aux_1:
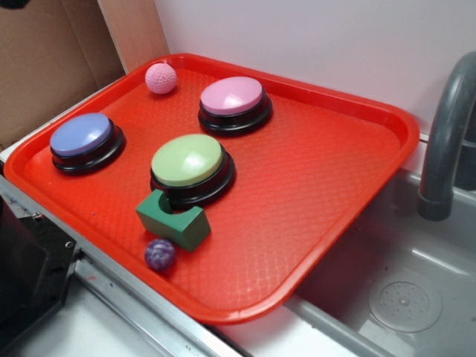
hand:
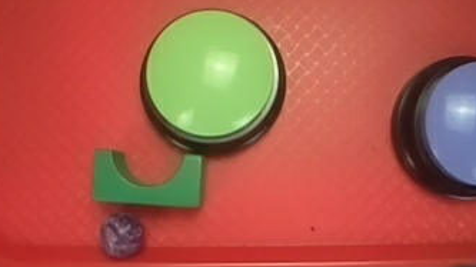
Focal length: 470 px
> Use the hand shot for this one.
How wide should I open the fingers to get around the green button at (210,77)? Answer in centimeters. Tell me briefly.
Around 7.5 cm, I'd say.
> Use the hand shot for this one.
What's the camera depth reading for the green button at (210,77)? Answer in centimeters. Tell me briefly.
About 26.4 cm.
